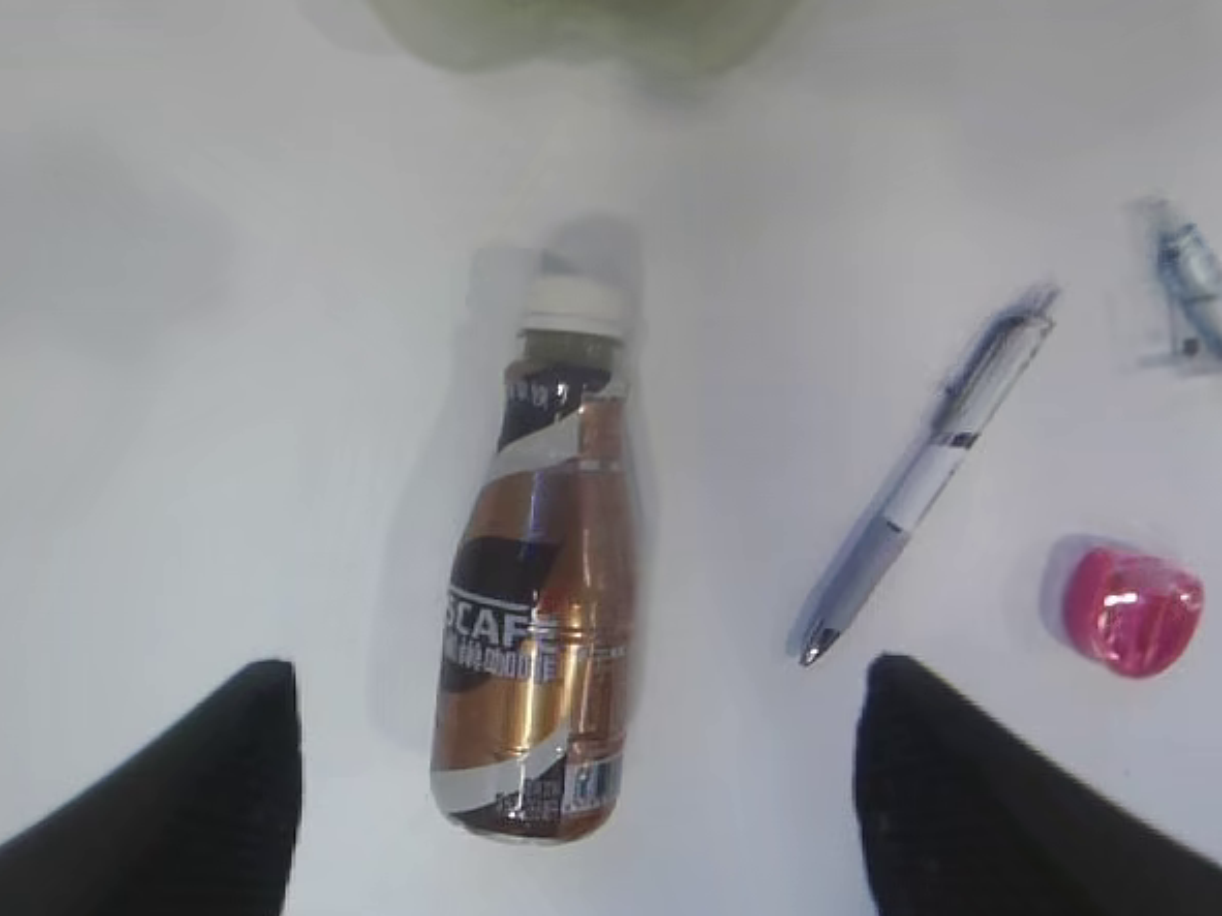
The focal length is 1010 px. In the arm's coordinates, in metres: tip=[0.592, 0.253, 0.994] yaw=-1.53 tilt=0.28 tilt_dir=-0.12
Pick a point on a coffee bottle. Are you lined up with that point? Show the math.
Coffee bottle: at (542, 623)
Spot straight below the gripper: (545, 518)
Gap right in the image ≈ -0.001 m
Gap up in the image ≈ -0.028 m
Image right, in the arm's axes = (cos(yaw), sin(yaw)) = (cos(-1.53), sin(-1.53)) = (0.041, -0.999)
Image up, in the arm's axes = (-sin(yaw), cos(yaw)) = (0.999, 0.041)
Move = gap right × image right + gap up × image up = -0.001 × (0.041, -0.999) + (-0.028) × (0.999, 0.041) = (-0.028, 0.000) m
Goal = tip + move = (0.592, 0.253) + (-0.028, 0.000) = (0.564, 0.253) m
Distance to move = √((-0.028)² + 0.000²) = 0.028 m
Lined up (within 0.02 m)? 0.028 ≥ 0.02, so no
